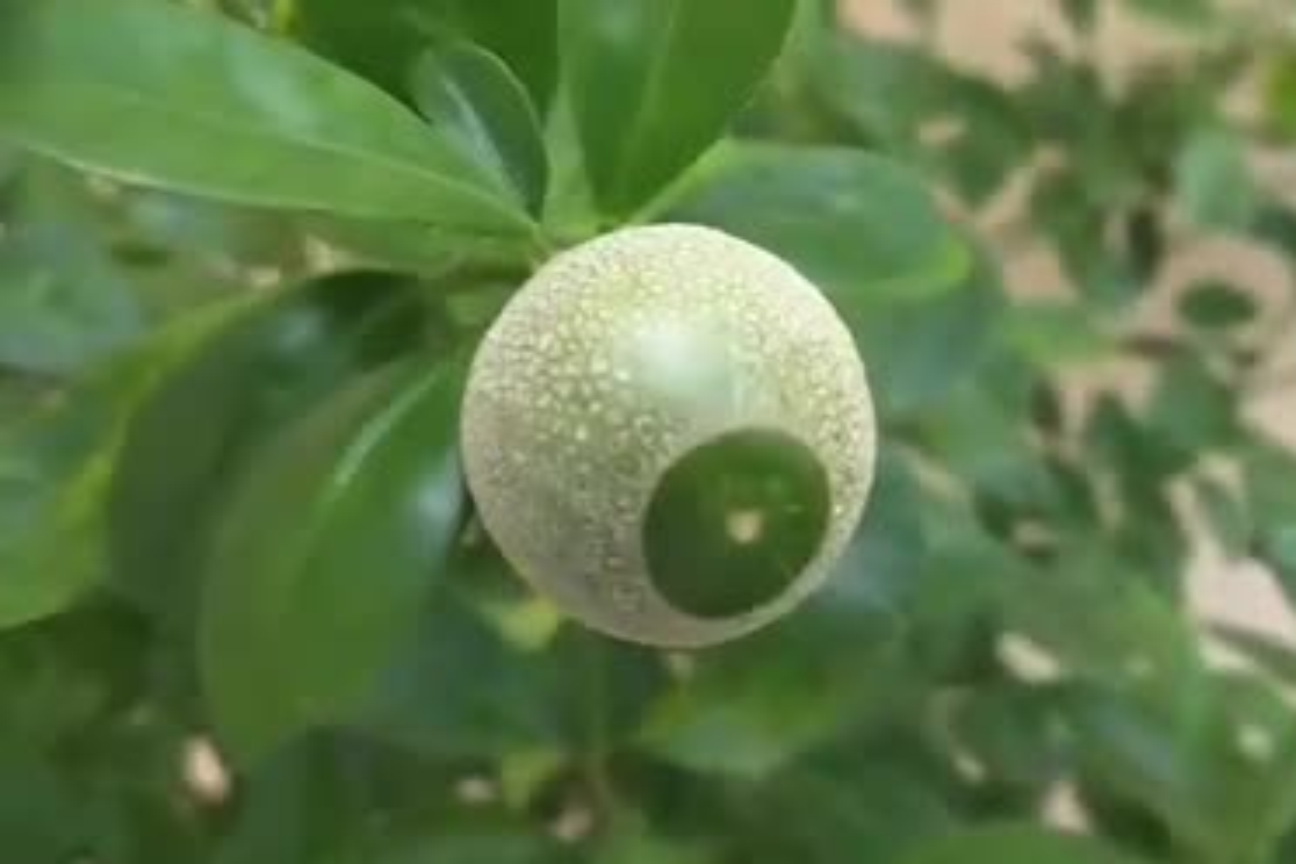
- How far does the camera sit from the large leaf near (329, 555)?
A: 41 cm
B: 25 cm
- A
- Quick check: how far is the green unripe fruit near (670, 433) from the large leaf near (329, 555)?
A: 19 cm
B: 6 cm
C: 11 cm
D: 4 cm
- B
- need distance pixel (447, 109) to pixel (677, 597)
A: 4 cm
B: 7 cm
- B
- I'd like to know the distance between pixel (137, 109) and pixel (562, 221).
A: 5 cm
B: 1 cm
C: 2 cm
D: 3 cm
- A
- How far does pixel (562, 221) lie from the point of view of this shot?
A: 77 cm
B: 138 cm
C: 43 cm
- C
